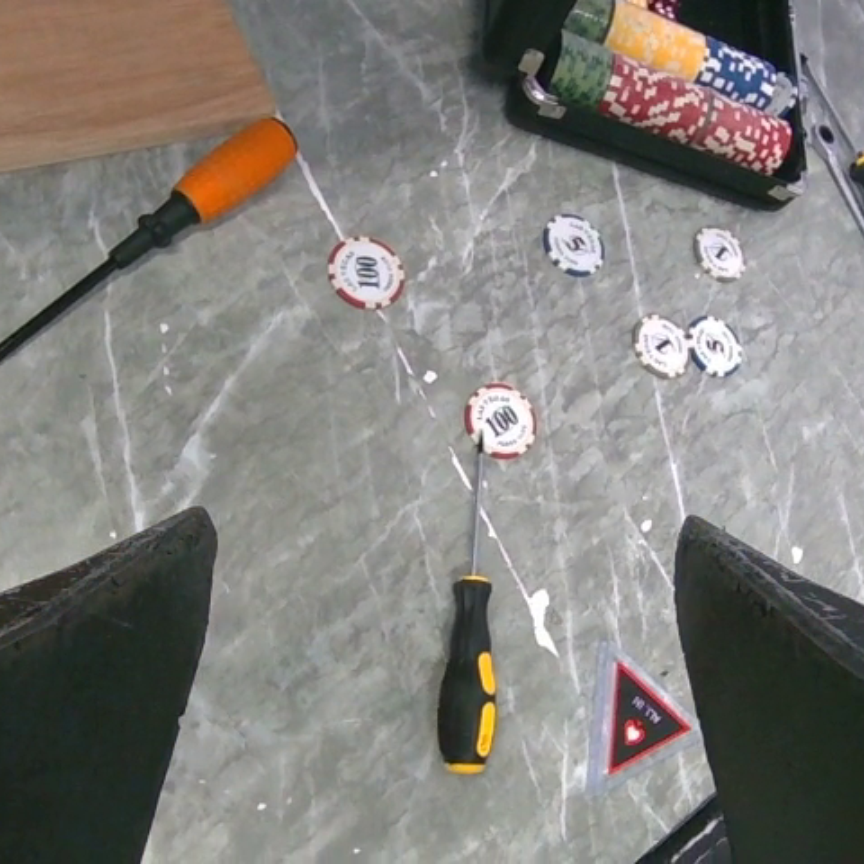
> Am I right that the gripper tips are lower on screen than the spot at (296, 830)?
no
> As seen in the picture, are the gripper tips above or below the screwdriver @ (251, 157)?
below
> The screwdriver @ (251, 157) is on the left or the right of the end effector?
left
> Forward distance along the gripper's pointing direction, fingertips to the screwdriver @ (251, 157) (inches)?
9.9in
